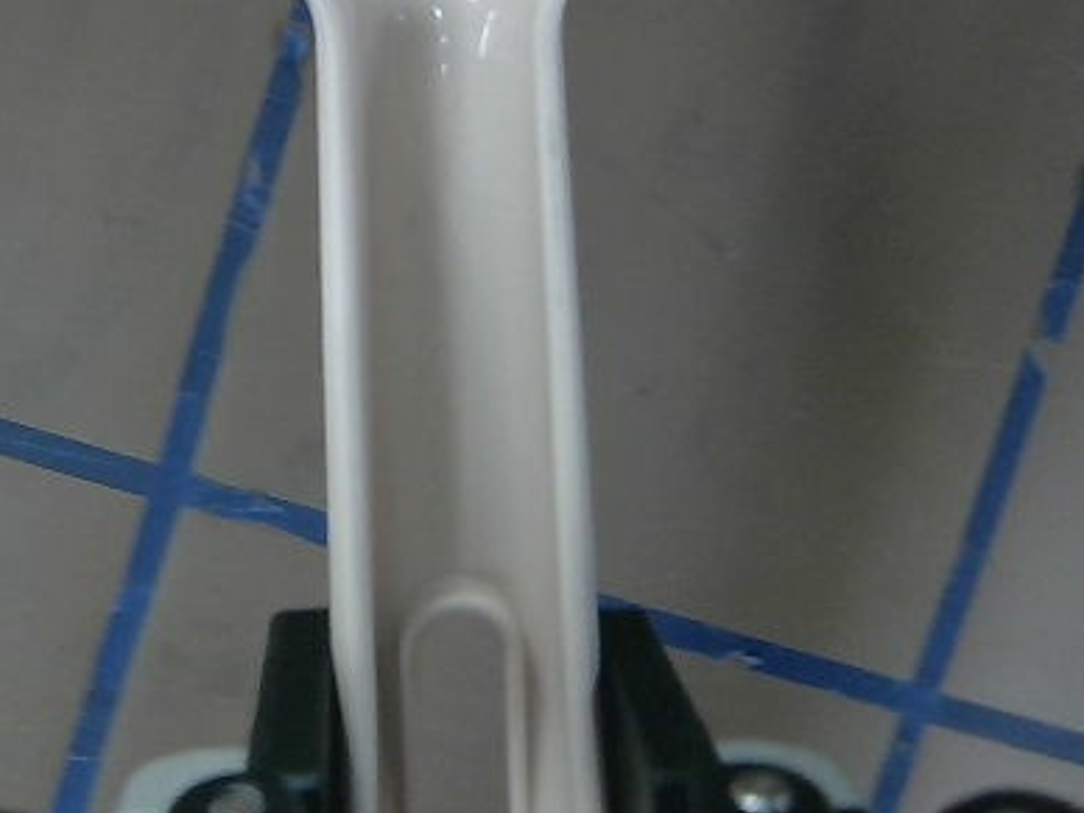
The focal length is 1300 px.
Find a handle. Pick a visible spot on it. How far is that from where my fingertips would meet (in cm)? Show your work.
Where the fingertips would meet: at (456, 688), depth ~ 16.0 cm
Handle: at (462, 596), depth ~ 14.8 cm
Forward = object depth - fingertip depth = 14.8 - 16.0 = -1.2 cm
Right of the fingertips ~ 0.0 cm
Down from the fingertips ~ -1.5 cm
Distance = sqrt(forward**2 + right**2 + down**2) = sqrt((-1.2)**2 + 0.0**2 + (-1.5)**2) = 1.9 cm
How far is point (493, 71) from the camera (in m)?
0.158
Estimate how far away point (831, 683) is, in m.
0.377
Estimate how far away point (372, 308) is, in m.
0.155
